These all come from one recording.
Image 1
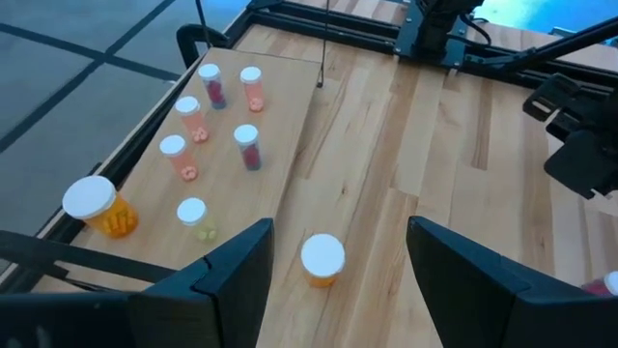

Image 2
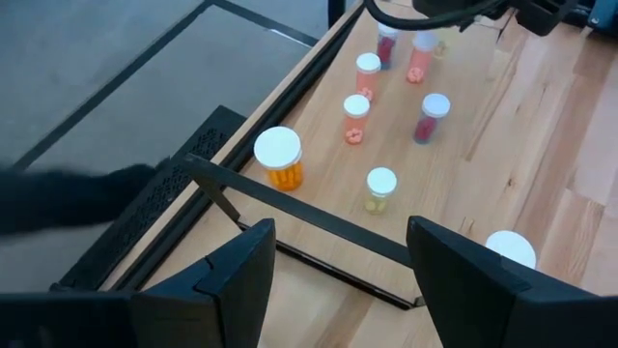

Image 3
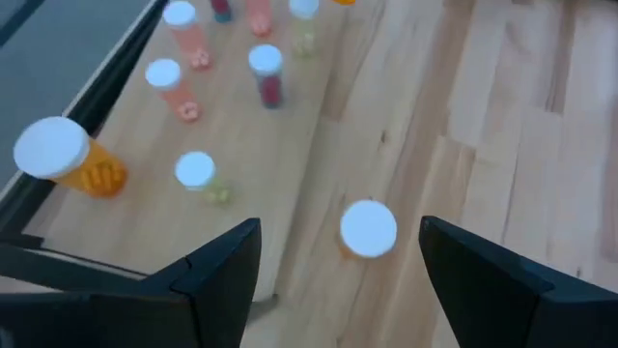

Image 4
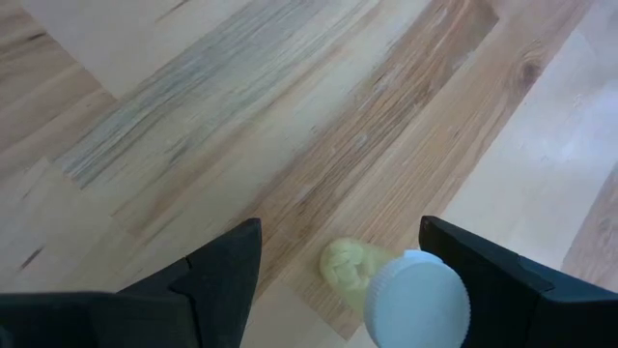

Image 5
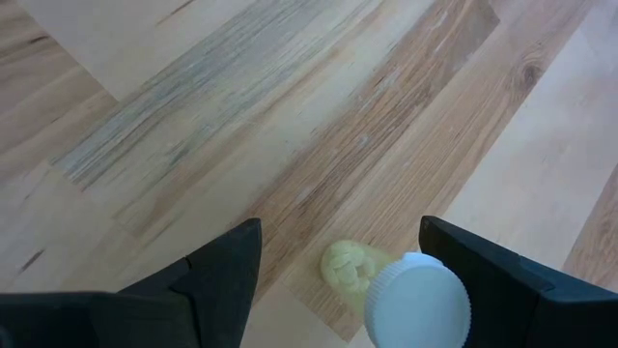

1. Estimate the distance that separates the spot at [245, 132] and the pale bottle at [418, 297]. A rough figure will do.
~9 cm
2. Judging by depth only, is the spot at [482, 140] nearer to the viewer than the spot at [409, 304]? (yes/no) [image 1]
No
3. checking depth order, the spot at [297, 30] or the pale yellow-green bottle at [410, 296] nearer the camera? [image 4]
The pale yellow-green bottle at [410, 296]
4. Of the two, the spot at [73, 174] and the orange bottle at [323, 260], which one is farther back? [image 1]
The spot at [73, 174]
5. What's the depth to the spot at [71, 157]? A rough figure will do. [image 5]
~10 cm
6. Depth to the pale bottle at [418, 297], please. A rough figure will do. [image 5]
~7 cm
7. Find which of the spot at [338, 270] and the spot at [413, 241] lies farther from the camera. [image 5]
The spot at [413, 241]
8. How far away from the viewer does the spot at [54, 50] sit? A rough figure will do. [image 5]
~10 cm
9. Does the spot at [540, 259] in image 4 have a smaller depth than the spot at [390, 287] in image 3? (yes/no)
Yes
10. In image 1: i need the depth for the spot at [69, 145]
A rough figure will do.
~152 cm
